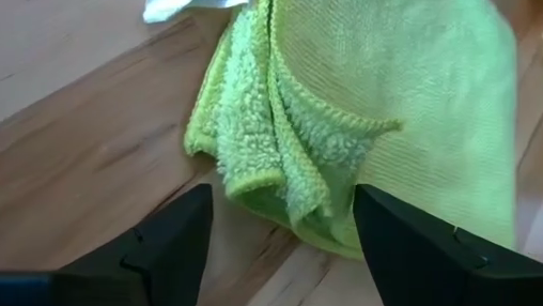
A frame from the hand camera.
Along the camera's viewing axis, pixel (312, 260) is 13.5 centimeters out.
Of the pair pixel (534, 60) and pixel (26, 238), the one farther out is pixel (534, 60).
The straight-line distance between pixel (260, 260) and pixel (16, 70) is 9.2 centimeters.
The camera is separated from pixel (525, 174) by 24.2 centimeters.
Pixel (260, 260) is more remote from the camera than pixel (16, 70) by 3.9 centimeters.
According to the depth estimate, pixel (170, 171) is 10.5 centimeters from the camera.
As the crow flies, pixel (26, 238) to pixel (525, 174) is 28.2 centimeters.
